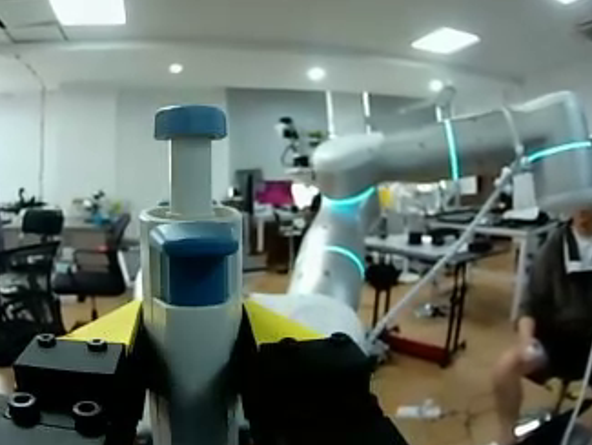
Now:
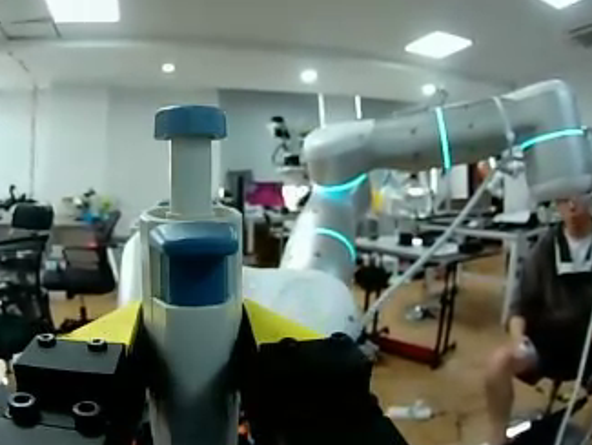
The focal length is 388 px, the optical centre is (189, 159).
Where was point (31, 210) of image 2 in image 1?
[41, 214]
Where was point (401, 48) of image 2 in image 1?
[407, 45]
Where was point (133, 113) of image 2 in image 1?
[140, 114]
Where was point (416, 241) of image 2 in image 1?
[425, 239]
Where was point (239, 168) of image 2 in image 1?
[248, 167]
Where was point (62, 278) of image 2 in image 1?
[73, 281]
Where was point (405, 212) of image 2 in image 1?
[414, 209]
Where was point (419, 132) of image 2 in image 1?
[428, 145]
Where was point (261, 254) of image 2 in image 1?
[270, 252]
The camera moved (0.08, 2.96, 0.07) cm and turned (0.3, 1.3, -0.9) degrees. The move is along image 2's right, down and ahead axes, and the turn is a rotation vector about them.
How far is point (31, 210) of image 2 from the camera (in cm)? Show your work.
Match in image 1: (41, 214)
Lens distortion: too large to triangulate
Estimated depth ~ 240.7 cm
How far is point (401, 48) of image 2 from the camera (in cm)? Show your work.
Match in image 1: (407, 45)
Lens distortion: too large to triangulate
Estimated depth ~ 389.7 cm
